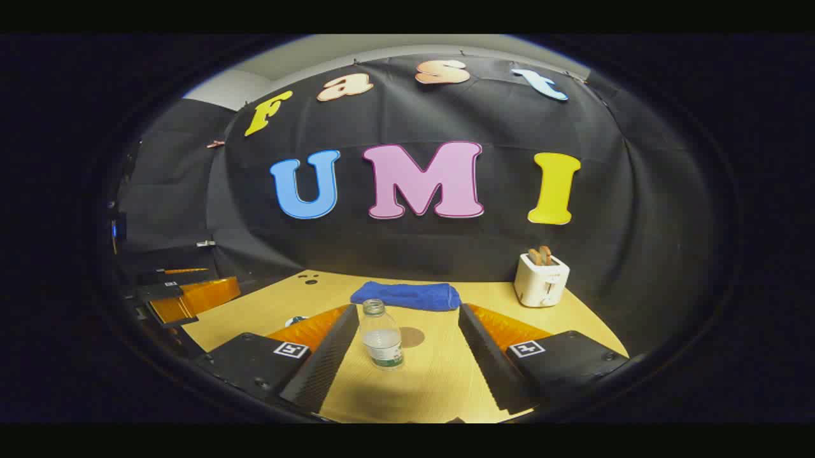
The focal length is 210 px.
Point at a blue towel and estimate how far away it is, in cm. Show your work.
Pixel: (434, 298)
Opposite edges: (352, 295), (459, 297)
Size in the image = sqrt((459 - 352)**2 + (297 - 295)**2) = 107 px
Physical size ~ 37.5 cm
Depth = focal length * physical size / size in the image = 210 * 37.5 / 107 = 73.6 cm
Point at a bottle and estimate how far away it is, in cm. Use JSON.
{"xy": [377, 326], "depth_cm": 32.8}
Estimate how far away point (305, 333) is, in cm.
10.2
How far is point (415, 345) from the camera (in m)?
0.47
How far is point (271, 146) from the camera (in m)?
0.68
